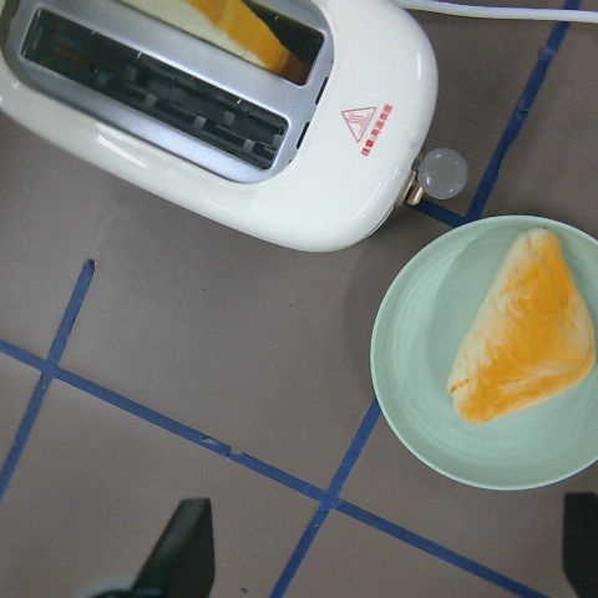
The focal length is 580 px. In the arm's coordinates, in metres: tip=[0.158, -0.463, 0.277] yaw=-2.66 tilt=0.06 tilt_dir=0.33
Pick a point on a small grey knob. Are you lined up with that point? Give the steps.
Small grey knob: at (445, 170)
Where the gripper would land: (379, 351)
Error right in the picture ≈ 0.033 m
Error up in the picture ≈ 0.110 m
Picture right, in the arm's axes = (cos(yaw), sin(yaw)) = (cos(-2.66), sin(-2.66)) = (-0.886, -0.463)
Picture up, in the arm's axes = (-sin(yaw), cos(yaw)) = (0.463, -0.886)
Move = error right * picture right + error up * picture up = 0.033 * (-0.886, -0.463) + 0.110 * (0.463, -0.886) = (0.022, -0.113) m
Target = tip + move = (0.158, -0.463) + (0.022, -0.113) = (0.180, -0.576) m
Length of the move = sqrt(0.022^2 + (-0.113)^2) = 0.115 m
Lined up (within 0.02 m)? 0.115 >= 0.02, so no
